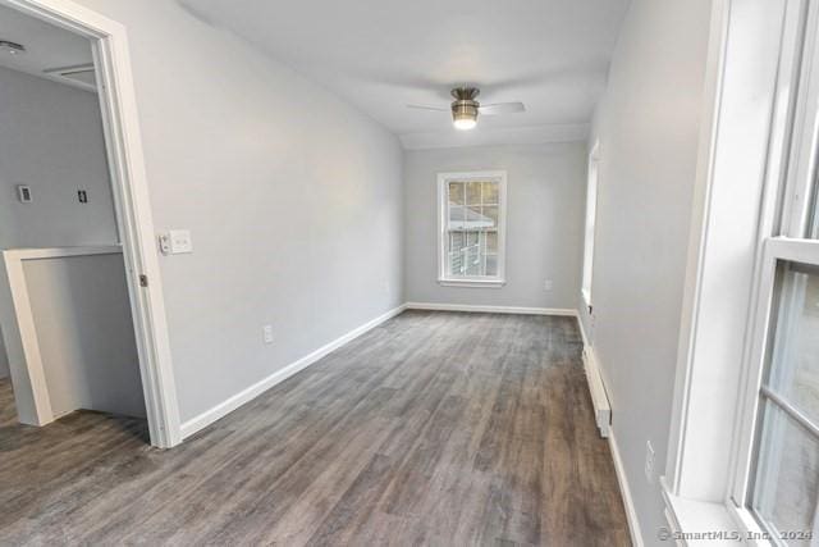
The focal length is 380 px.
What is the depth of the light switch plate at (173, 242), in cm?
210.5
